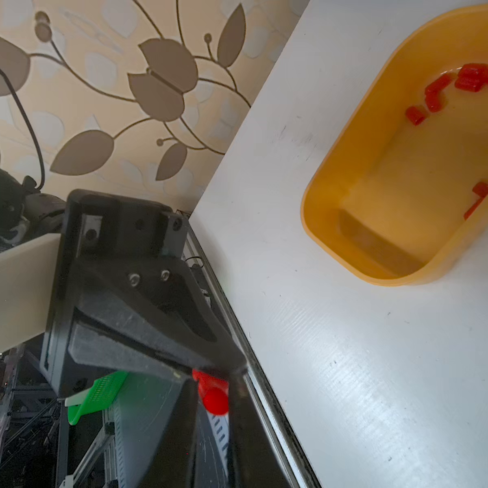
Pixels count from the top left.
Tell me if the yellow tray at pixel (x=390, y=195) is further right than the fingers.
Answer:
yes
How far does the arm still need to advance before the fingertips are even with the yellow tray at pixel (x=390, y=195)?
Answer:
25.1 centimetres
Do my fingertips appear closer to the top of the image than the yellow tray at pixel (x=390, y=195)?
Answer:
no
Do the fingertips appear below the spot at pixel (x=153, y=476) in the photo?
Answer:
no
